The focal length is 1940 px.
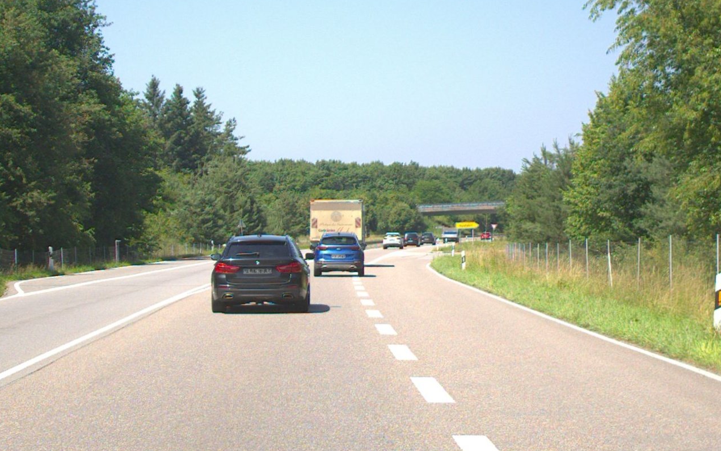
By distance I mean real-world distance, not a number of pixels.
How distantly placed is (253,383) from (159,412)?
2.99 metres

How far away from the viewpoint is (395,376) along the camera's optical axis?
19.9 metres

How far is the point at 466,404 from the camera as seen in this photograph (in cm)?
1705

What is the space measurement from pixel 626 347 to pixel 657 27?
53.9 ft

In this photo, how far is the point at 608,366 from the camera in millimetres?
21943

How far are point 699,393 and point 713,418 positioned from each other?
8.40 feet

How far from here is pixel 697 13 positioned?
4060 centimetres

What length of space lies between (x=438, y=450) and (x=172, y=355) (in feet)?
34.8

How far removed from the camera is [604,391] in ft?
60.8

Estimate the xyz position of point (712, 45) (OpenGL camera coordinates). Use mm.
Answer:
(7366, 3740, -41034)

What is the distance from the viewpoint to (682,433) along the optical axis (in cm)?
1469

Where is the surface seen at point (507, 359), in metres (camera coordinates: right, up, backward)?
(1.75, -1.58, -23.19)

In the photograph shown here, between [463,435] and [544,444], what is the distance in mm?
740

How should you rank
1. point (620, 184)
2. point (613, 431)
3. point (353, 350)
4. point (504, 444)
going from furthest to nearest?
point (620, 184) → point (353, 350) → point (613, 431) → point (504, 444)

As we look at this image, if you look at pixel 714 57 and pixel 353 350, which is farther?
pixel 714 57

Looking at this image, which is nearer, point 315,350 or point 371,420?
point 371,420

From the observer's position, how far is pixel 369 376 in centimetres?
1992

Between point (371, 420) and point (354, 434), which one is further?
point (371, 420)

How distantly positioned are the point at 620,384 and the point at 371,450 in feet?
21.2

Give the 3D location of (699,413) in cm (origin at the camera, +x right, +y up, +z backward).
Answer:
(281, -155, -1621)

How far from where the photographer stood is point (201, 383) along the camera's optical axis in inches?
748

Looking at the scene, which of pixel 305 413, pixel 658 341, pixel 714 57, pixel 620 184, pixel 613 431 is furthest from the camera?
pixel 620 184

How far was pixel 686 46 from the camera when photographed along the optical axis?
42735mm
